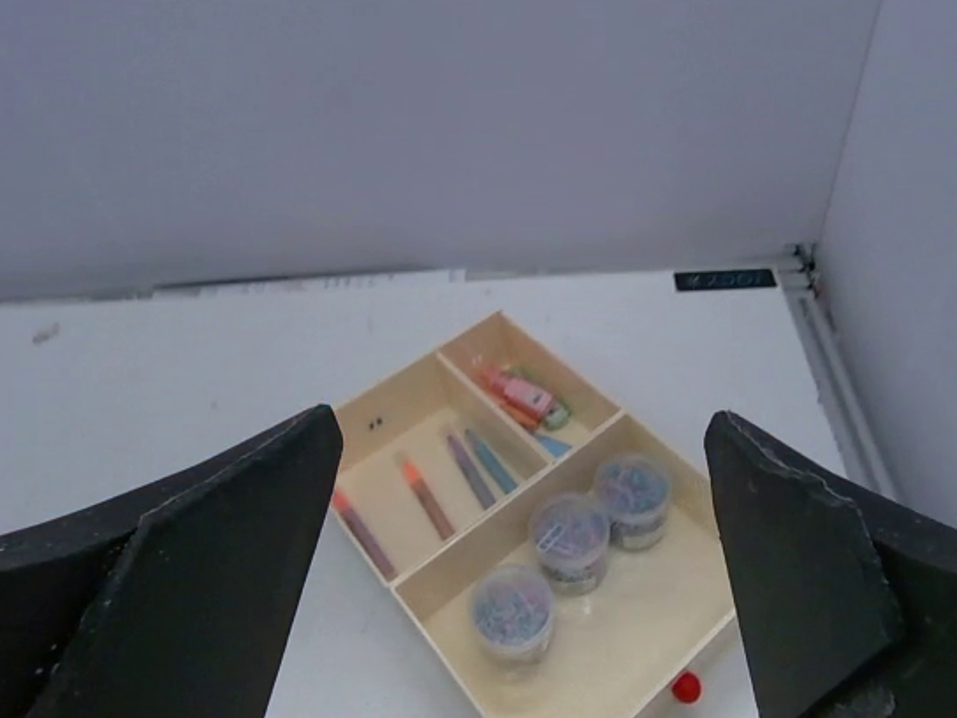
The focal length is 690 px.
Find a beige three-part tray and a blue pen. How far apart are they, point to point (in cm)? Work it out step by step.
Beige three-part tray: at (657, 620), depth ≈ 50.2 cm
Blue pen: at (491, 463), depth ≈ 60.0 cm
Offset across the image ≈ 16.2 cm
Depth offset = 60.0 − 50.2 = 9.8 cm
Total distance = √(offset across the image² + depth offset²) = √(16.2² + 9.8²) = 18.9 cm
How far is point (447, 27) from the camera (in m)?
0.63
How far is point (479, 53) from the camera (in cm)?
64.7
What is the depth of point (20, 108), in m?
0.68
